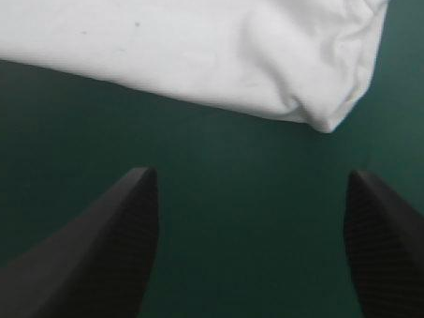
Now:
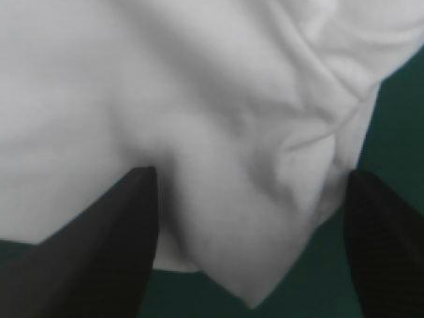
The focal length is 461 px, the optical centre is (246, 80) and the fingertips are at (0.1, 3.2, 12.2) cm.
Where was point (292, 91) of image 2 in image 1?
[341, 6]
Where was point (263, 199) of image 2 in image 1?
[328, 67]
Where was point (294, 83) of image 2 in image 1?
[342, 2]
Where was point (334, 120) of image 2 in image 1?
[362, 22]
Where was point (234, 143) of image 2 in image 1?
[310, 41]
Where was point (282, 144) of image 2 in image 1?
[337, 36]
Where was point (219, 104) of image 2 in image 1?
[303, 20]
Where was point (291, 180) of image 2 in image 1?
[341, 55]
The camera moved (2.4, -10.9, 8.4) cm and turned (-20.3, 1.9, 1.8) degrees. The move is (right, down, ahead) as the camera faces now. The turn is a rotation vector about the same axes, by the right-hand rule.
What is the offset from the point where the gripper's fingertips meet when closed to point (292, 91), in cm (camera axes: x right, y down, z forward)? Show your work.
Match in image 1: (341, 6)
Lens distortion: small
With the camera's turn undone = (341, 6) rotated by (20.3, -1.9, -1.8) degrees = (331, -182)
Parallax in y = -182 - 91 = -273 px
Pixels from centre = -182 - 80 = -262 px
Depth = (focal length × move down - pixels from centre × move ahead) / parallax = (461 × (-10.9) - (-262) × 8.4) / (-273) = (-5024.9 - (-2200.8)) / (-273) = -2824.1 / (-273) = 10.3 cm
Right of the camera = (x - centre x) × depth / focal length = (292 - 246) × 10.3 / 461 = 1.0 cm
Down from the camera = (y - centre y) × depth / focal length = (91 - 80) × 10.3 / 461 = 0.2 cm
Offset = (right, down, depth) - fingertips = (1.0, 0.2, 10.3) - (0.1, 3.2, 12.2) = (0.9, -3.0, -1.9) cm
Between the fingers? no
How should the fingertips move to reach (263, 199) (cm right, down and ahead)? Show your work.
Match in image 1: (328, 67)
Lens distortion: small
With the camera's turn undone = (328, 67) rotated by (20.3, -1.9, -1.8) degrees = (315, -108)
Parallax in y = -108 - 199 = -307 px
Pixels from centre = -108 - 80 = -188 px
Depth = (focal length × move down - pixels from centre × move ahead) / parallax = (461 × (-10.9) - (-188) × 8.4) / (-307) = (-5024.9 - (-1579.2)) / (-307) = -3445.7 / (-307) = 11.2 cm
Right of the camera = (x - centre x) × depth / focal length = (263 - 246) × 11.2 / 461 = 0.4 cm
Down from the camera = (y - centre y) × depth / focal length = (199 - 80) × 11.2 / 461 = 2.9 cm
Offset = (right, down, depth) - fingertips = (0.4, 2.9, 11.2) - (0.1, 3.2, 12.2) = (0.3, -0.3, -1.0) cm
Between the fingers? yes
